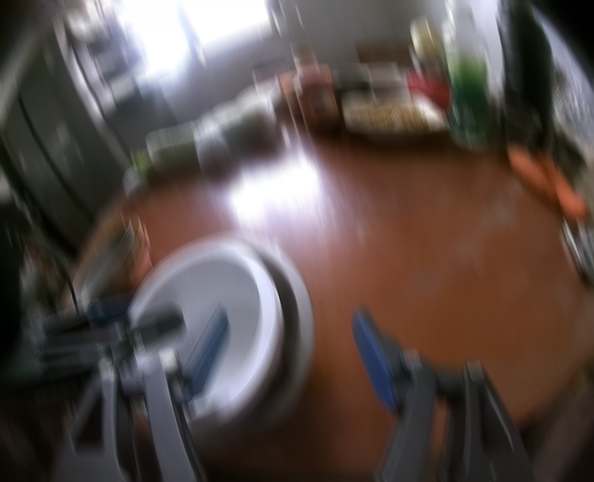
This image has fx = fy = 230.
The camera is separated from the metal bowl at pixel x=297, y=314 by 0.109 m.
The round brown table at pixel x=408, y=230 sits 0.183 m from the camera.
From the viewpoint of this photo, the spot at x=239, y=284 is 0.142 m away.
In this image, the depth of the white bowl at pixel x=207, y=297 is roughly 0.154 m.
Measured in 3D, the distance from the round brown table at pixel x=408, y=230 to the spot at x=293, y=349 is 0.147 m.
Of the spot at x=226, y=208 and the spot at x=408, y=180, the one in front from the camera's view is the spot at x=408, y=180.
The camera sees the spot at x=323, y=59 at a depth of 0.949 m.
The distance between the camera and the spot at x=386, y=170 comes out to 0.245 m.
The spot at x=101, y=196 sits 0.854 m from the camera.
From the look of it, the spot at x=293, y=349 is 0.099 m from the camera.
